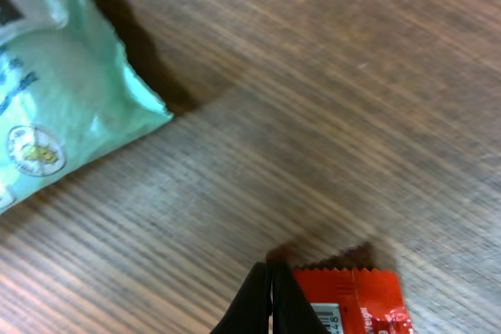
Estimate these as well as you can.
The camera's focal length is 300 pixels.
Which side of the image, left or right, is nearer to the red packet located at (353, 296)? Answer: right
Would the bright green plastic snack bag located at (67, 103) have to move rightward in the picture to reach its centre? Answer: yes
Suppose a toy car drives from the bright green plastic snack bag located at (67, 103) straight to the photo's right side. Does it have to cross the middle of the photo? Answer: yes
